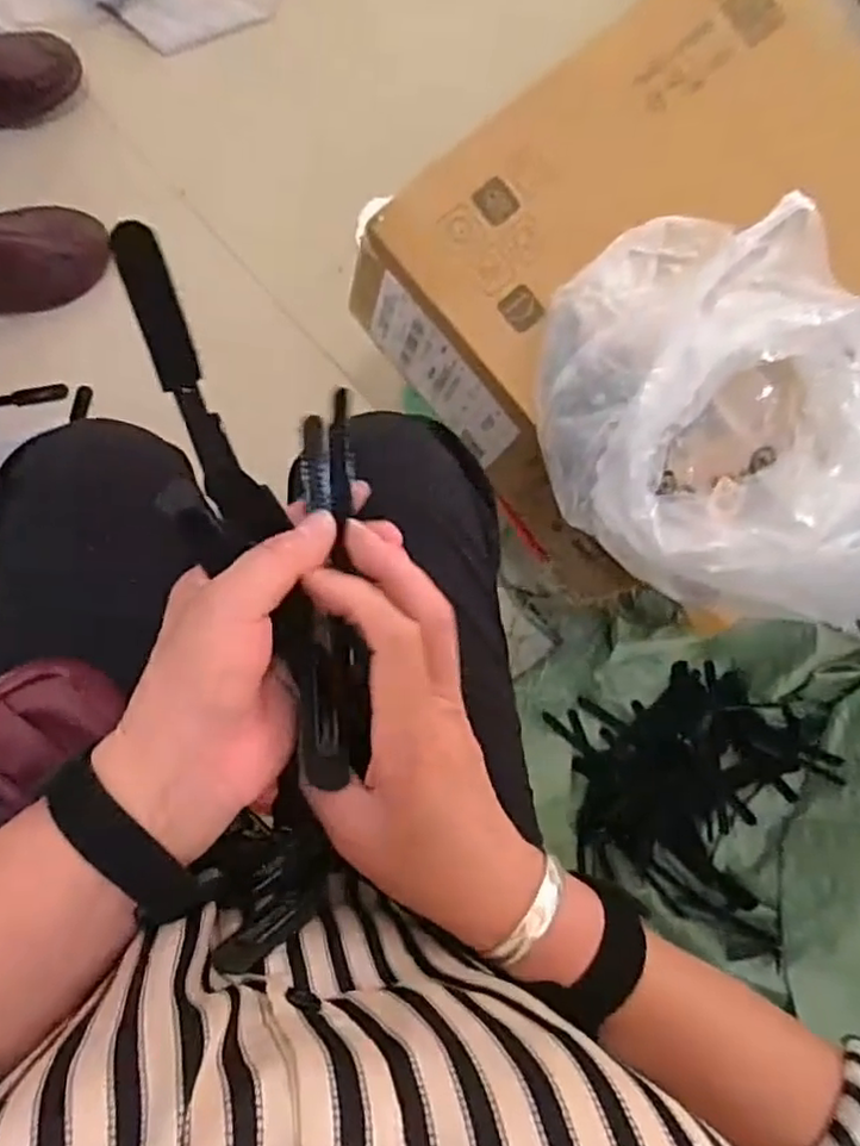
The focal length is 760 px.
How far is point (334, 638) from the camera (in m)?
0.30
